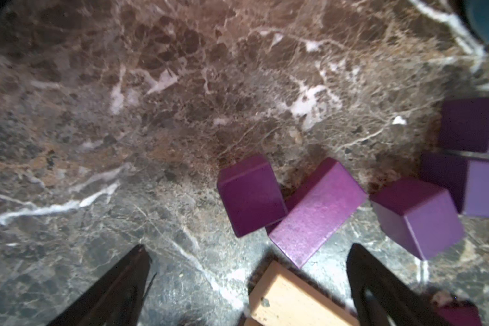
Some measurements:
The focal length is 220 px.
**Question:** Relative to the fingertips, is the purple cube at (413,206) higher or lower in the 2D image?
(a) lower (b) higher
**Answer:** b

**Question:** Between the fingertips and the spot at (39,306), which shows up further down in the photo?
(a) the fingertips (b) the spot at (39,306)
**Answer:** b

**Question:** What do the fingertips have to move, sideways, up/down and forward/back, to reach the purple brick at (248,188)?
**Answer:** 0.1 cm right / 1.4 cm up / 2.4 cm forward

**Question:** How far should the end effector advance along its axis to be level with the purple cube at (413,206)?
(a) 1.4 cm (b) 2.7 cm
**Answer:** b

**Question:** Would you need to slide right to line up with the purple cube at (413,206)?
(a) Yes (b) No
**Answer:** a

